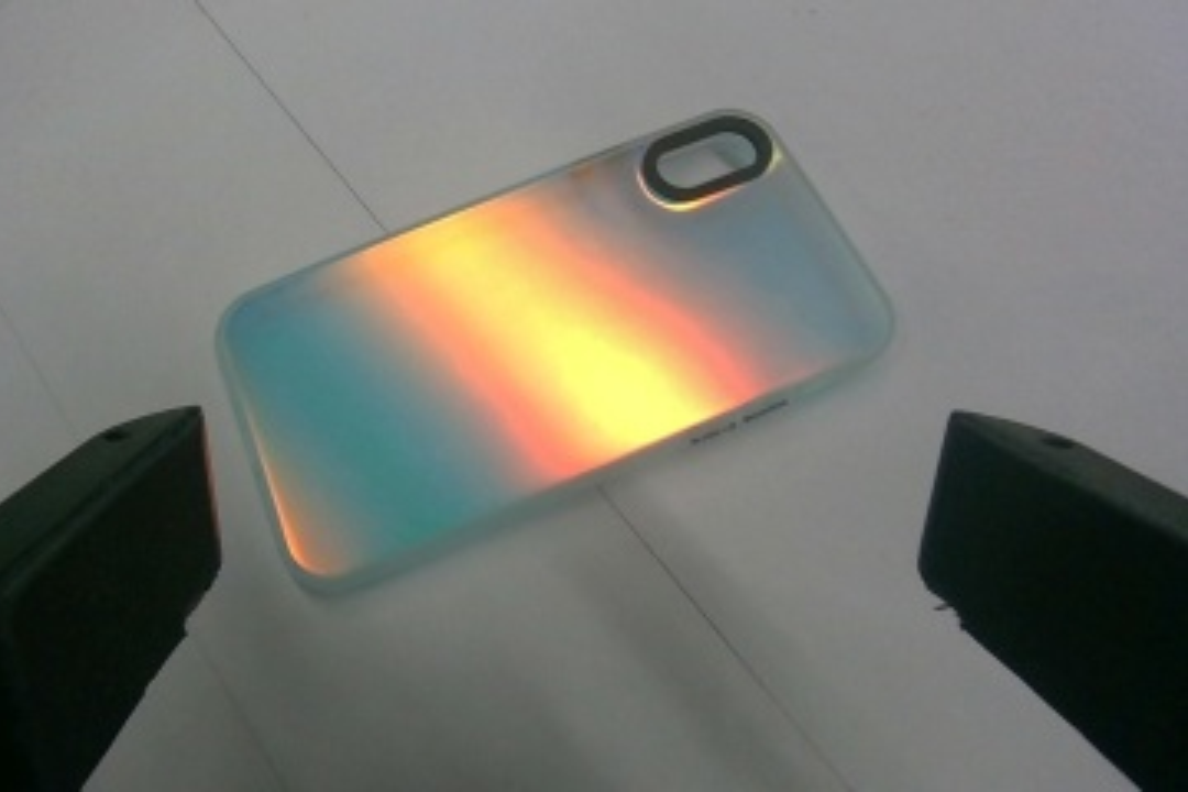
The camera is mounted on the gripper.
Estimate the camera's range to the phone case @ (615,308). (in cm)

I'd say 16.9 cm.

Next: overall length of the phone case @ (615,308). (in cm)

14.9 cm or so.

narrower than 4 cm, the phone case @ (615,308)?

No.

